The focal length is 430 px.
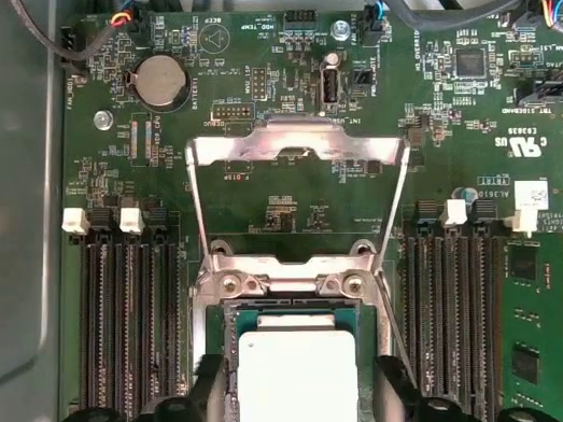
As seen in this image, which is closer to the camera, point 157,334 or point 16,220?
point 16,220

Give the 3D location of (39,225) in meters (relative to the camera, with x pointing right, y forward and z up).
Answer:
(-0.090, 0.156, -0.005)

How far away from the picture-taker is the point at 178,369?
16.3 cm

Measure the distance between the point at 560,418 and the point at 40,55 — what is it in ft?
0.709

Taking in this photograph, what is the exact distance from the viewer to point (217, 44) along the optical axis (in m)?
0.169

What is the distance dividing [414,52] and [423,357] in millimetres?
119

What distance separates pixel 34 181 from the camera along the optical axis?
6.02 inches

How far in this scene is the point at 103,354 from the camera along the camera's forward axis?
0.162 m

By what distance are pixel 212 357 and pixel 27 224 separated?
81 mm

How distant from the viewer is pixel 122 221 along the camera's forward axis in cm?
14.8

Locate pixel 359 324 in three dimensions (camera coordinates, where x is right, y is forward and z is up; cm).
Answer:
(2.9, 16.1, -4.2)

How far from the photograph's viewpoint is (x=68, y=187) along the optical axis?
0.166 metres

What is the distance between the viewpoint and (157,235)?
161 millimetres

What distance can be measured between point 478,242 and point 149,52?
0.148 meters

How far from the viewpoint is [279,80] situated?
169 mm

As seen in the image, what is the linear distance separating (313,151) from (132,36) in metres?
0.082

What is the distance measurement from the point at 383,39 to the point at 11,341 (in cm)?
17.4

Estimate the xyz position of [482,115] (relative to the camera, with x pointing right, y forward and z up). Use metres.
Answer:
(0.080, 0.169, 0.038)

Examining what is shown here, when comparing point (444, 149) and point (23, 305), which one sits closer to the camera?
point (23, 305)

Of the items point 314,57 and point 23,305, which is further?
point 314,57

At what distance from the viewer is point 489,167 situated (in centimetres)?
16.8
